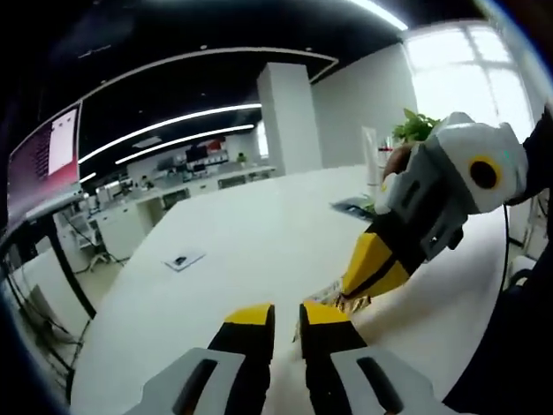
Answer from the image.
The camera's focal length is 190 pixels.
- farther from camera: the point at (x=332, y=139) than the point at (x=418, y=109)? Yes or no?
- Yes
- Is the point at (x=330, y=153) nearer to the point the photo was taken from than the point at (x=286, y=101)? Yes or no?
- No
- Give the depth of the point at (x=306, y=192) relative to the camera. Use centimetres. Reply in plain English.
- Roughly 64 cm from the viewpoint.
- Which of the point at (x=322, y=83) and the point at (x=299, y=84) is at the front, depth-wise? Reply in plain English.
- the point at (x=299, y=84)
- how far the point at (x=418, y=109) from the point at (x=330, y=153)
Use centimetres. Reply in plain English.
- That's roughly 225 cm.
